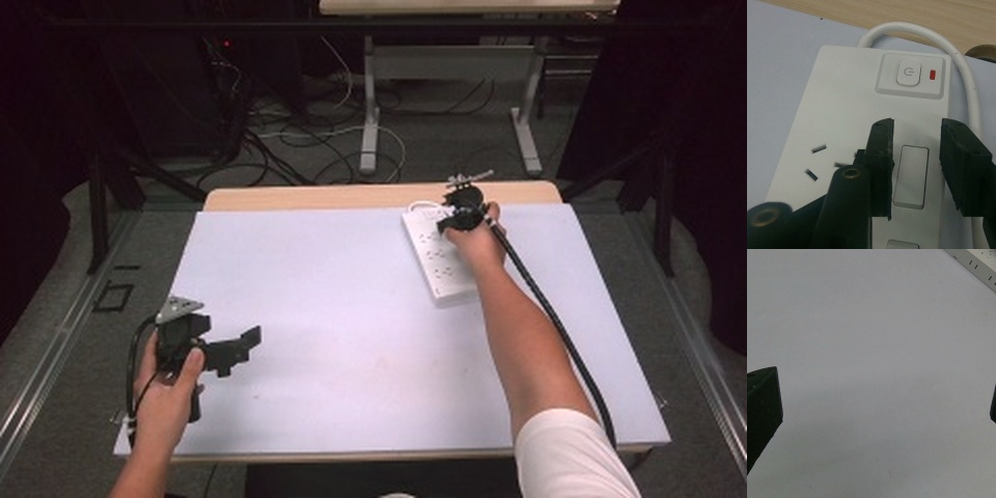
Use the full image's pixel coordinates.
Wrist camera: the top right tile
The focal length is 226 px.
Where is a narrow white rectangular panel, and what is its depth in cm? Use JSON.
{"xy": [910, 175], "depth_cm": 10.9}
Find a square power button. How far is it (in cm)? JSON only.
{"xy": [909, 74], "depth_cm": 13.0}
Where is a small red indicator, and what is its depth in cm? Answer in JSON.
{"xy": [932, 75], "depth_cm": 12.9}
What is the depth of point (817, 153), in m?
0.117
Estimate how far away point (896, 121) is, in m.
0.121
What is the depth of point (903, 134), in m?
0.118
